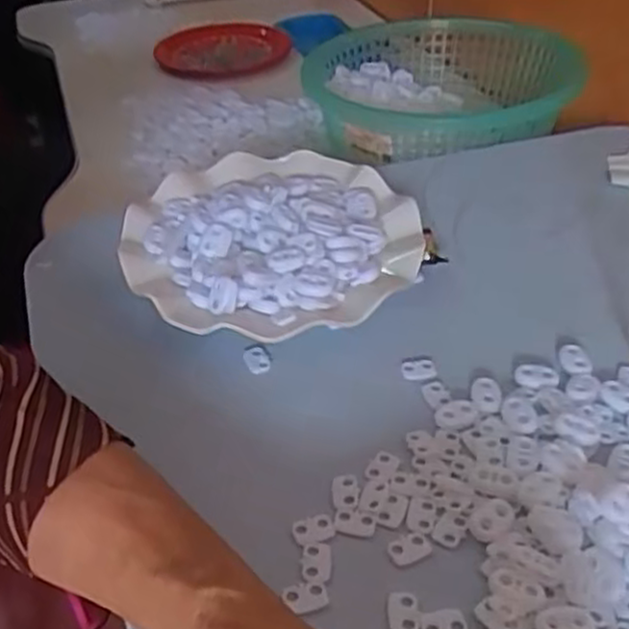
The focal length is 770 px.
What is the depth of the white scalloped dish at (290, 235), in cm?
48.3
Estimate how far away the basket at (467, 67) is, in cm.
69.7
